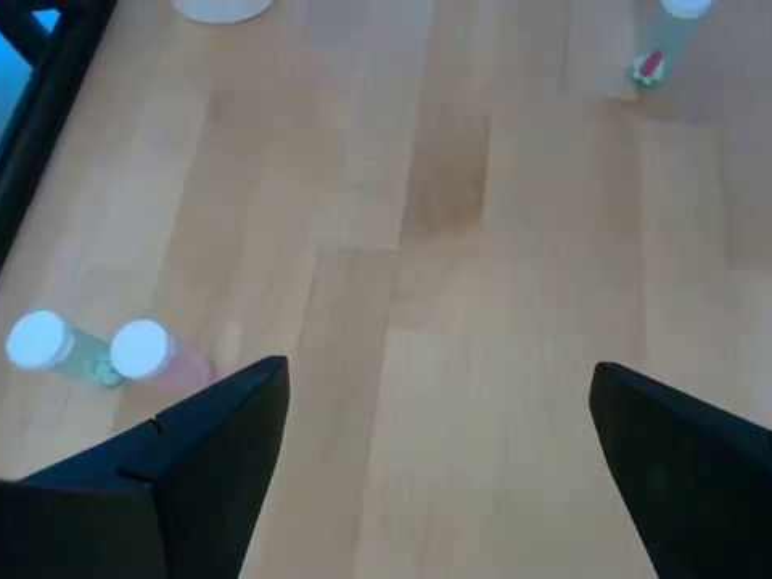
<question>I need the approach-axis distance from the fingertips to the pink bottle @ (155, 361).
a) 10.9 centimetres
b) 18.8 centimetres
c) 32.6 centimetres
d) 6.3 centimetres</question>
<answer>a</answer>
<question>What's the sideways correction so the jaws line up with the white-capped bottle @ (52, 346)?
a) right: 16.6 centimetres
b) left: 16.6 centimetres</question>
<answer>b</answer>
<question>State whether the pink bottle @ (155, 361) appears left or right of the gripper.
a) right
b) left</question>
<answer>b</answer>
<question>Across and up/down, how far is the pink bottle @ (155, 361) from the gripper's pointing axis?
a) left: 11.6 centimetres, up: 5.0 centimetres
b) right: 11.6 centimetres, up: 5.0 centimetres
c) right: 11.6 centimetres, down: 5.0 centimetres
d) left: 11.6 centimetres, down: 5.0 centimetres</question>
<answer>d</answer>
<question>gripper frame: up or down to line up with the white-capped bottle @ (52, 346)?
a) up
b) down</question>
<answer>b</answer>
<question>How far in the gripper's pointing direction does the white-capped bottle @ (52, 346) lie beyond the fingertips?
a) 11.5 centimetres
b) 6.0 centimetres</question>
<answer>a</answer>
